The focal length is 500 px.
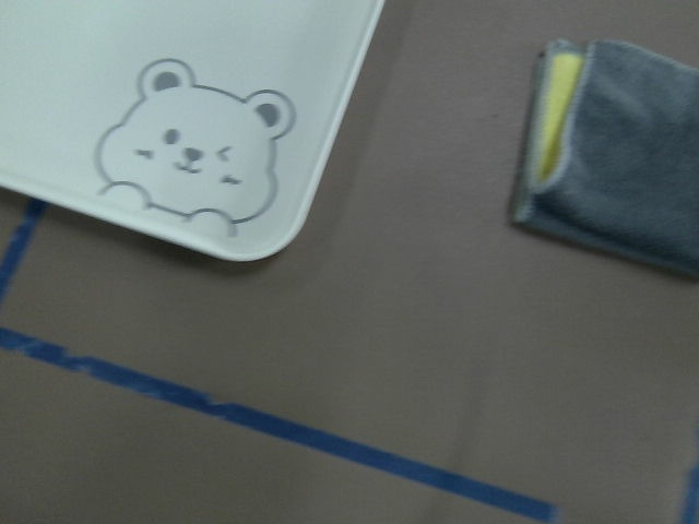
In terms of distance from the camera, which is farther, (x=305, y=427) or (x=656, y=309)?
(x=656, y=309)

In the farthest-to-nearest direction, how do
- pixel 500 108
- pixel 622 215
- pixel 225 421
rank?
pixel 500 108, pixel 622 215, pixel 225 421

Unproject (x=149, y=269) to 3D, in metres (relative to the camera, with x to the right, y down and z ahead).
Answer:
(-0.109, 0.005, 0.273)

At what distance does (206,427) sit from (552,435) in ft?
0.598

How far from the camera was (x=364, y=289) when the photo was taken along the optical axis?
278 millimetres

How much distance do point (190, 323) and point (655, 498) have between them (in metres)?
0.266

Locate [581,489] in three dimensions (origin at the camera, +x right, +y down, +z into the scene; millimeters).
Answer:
(122, 121, 266)

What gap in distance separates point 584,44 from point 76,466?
0.374 metres

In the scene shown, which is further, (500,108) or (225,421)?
(500,108)

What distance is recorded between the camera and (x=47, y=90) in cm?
28.7

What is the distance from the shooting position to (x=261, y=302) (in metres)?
0.273

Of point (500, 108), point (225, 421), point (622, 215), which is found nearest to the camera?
point (225, 421)

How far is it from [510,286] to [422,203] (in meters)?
0.068

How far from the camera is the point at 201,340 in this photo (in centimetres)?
26.8

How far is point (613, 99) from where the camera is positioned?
28.9cm

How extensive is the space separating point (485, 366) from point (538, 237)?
8.0cm

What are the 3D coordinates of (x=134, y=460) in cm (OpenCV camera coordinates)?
(-10.9, 10.1, 25.5)

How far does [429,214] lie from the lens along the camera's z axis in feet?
0.947

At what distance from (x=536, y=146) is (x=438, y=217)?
6.9 cm

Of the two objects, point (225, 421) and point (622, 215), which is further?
point (622, 215)

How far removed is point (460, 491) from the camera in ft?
0.859

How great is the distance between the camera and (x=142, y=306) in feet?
0.885

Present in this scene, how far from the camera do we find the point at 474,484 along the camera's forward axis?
26.3cm
